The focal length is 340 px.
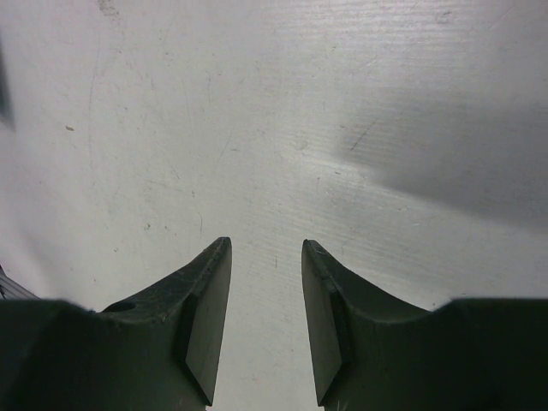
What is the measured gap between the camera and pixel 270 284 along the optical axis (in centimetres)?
25.1

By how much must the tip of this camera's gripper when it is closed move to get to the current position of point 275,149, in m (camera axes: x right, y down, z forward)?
(0.005, -0.051, 0.047)

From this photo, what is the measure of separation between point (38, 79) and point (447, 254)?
347 mm

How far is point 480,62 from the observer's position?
5.09 inches

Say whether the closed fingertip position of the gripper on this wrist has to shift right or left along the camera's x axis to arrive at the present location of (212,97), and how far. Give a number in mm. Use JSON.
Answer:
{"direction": "left", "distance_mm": 33}

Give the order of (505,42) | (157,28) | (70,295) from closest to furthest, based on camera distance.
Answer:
(505,42)
(157,28)
(70,295)

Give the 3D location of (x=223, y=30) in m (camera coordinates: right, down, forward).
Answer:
(-0.026, -0.094, 0.180)

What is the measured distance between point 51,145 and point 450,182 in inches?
13.90

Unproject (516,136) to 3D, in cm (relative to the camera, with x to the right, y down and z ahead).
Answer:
(9.8, -2.7, 13.3)

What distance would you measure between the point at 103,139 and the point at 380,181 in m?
0.231

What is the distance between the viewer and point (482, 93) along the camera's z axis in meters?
0.133

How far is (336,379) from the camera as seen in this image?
75 millimetres

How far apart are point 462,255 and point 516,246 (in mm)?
23

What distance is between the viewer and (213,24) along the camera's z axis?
0.596 ft

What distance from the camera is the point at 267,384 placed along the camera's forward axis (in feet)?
1.030

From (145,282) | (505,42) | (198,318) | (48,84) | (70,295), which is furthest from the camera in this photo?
(70,295)

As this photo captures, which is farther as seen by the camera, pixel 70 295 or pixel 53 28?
pixel 70 295

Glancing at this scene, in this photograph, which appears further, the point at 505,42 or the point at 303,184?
the point at 303,184

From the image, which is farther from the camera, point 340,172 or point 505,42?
point 340,172

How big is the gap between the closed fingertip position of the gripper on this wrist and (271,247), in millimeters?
85

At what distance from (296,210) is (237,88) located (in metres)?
0.079

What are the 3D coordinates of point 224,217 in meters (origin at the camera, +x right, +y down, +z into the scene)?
(-0.034, 0.009, 0.244)

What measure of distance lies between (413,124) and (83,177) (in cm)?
30.4

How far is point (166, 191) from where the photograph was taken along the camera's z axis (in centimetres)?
26.7

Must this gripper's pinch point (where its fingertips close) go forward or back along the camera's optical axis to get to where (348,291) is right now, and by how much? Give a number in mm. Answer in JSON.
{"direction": "back", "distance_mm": 62}

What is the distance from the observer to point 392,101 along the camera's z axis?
0.152 metres

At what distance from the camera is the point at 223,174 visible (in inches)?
8.92
